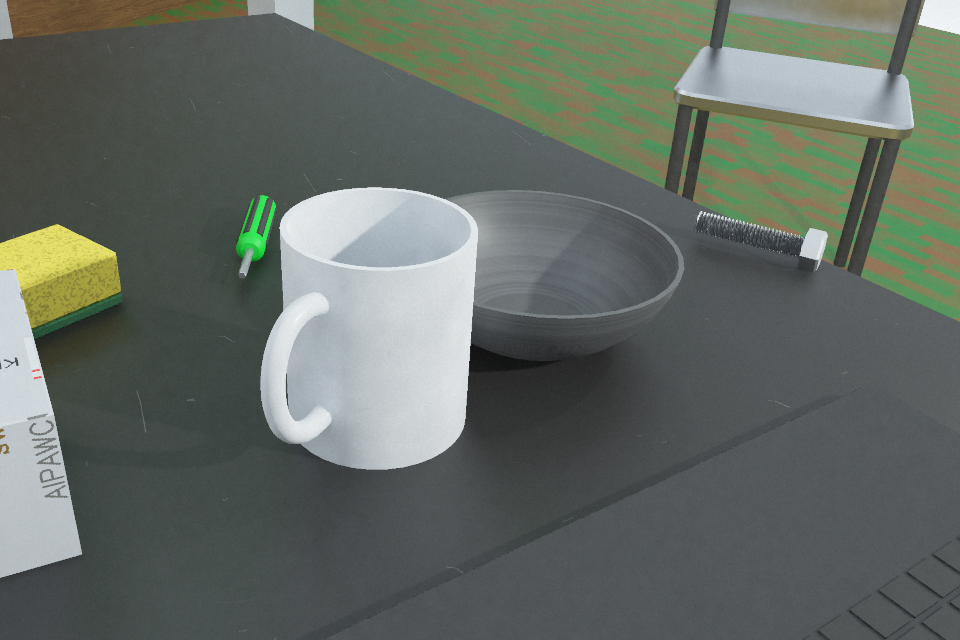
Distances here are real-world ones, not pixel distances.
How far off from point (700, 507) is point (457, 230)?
16.8 cm

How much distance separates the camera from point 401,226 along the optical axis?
1.531ft

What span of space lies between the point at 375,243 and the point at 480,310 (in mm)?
62

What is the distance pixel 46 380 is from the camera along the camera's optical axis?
48.1 cm

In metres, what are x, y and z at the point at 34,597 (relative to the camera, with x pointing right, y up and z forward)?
(-0.170, -0.106, 0.359)

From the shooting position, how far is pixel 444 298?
40.5 centimetres

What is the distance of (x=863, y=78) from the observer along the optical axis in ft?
6.444

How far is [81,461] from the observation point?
0.429 meters

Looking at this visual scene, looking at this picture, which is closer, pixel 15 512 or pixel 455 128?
pixel 15 512

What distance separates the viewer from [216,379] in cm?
49.1

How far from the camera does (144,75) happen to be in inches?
36.87

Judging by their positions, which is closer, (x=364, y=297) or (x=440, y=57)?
(x=364, y=297)

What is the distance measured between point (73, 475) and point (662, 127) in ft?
9.319

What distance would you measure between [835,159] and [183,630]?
288.4cm

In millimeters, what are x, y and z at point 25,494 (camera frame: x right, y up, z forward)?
(-170, -65, 354)

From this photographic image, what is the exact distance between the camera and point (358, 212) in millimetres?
461

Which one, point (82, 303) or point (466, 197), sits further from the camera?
point (466, 197)
